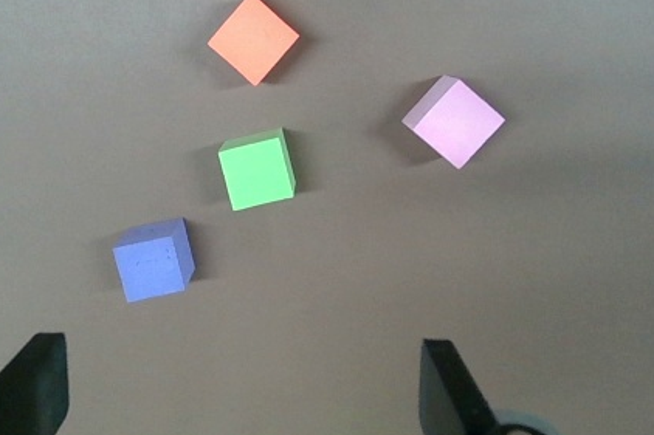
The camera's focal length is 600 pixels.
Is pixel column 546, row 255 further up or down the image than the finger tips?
up
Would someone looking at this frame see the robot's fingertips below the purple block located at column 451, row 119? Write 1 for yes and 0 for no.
1
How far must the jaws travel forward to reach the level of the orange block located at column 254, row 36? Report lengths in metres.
0.399 metres
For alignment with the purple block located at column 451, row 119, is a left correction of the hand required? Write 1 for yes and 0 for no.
0
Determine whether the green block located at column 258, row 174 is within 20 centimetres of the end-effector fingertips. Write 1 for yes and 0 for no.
0
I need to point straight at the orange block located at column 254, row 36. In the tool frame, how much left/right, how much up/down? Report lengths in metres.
0.015 metres to the left, 0.125 metres up
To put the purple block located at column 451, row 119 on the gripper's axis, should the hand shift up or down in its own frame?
up
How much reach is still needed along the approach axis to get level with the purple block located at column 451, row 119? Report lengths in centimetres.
39.9 centimetres
